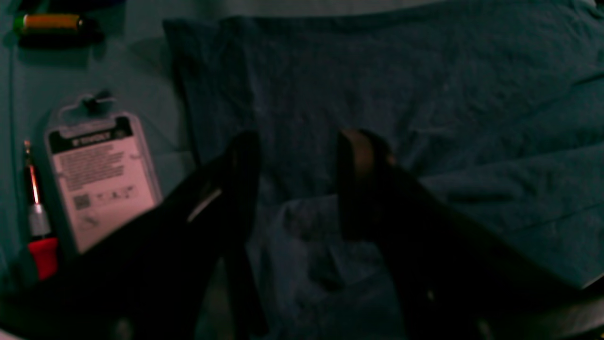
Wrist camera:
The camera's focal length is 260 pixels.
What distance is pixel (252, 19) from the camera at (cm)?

~18.2 cm

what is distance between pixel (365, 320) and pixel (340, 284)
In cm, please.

~3.2 cm

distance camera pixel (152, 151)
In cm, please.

~17.0 cm

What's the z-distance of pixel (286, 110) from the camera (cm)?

~18.4 cm

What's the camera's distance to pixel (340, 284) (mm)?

~184 mm

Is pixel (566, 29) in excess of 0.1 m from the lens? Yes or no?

Yes

